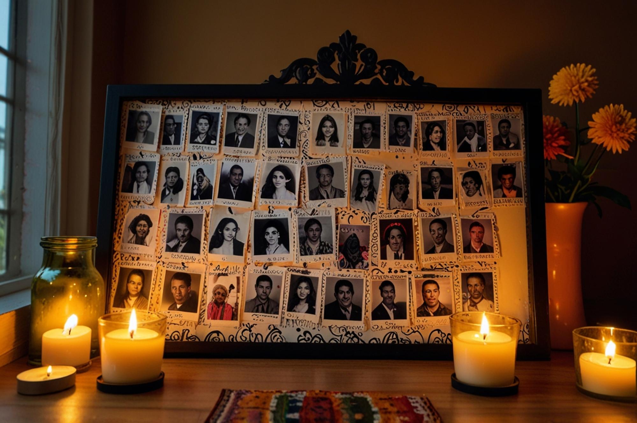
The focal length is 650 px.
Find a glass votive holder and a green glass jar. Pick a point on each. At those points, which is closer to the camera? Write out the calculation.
Glass votive holder: at (484, 349), depth ≈ 69.6 cm
Green glass jar: at (65, 291), depth ≈ 77.0 cm
Compare the depths: 69.6 < 77.0
Closer: glass votive holder
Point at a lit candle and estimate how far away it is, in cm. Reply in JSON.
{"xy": [131, 354], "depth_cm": 68.3}
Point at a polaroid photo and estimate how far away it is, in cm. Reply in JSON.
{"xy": [344, 299], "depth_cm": 81.0}
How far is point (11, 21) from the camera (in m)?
0.94
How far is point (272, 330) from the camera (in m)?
0.80
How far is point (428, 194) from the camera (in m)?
0.84
